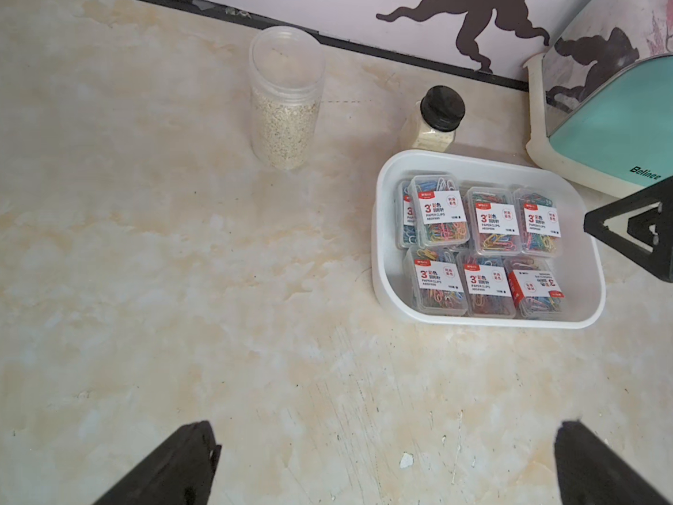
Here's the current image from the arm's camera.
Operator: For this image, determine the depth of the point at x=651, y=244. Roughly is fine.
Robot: 259 millimetres
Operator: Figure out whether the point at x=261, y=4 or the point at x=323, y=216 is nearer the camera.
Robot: the point at x=323, y=216
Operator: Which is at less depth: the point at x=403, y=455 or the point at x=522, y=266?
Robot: the point at x=403, y=455
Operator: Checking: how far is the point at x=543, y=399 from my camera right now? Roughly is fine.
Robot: 383 millimetres
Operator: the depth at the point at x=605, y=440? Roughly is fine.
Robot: 378 millimetres
